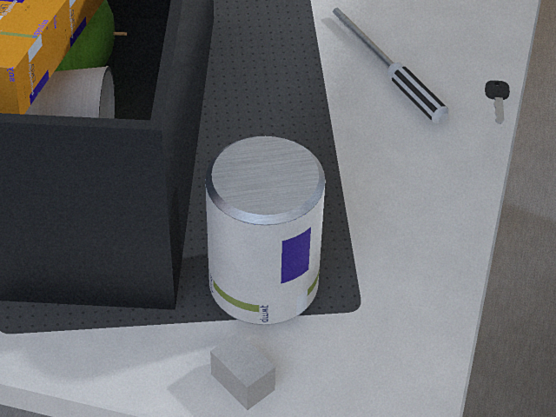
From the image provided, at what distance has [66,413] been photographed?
0.800 metres

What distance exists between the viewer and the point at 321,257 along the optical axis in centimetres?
86.4

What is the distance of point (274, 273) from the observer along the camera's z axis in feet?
2.558

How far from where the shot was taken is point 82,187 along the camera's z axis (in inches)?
29.31

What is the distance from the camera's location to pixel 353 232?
2.888 feet

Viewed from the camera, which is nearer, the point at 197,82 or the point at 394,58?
the point at 197,82

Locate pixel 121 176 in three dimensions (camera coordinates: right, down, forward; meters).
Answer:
(-0.093, -0.019, 0.736)

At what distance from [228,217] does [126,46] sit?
30.0cm

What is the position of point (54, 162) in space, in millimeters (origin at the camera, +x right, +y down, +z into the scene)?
(-131, -27, 729)

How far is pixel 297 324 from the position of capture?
0.827 m

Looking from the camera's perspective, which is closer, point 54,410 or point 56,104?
point 54,410

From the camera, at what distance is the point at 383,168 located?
922 mm

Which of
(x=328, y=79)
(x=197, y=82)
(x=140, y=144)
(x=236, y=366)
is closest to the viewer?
(x=140, y=144)

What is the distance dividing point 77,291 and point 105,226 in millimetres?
73

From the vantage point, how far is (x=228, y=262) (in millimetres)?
783

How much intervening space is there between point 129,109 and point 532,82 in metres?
1.490

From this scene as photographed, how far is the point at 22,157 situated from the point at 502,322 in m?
1.337
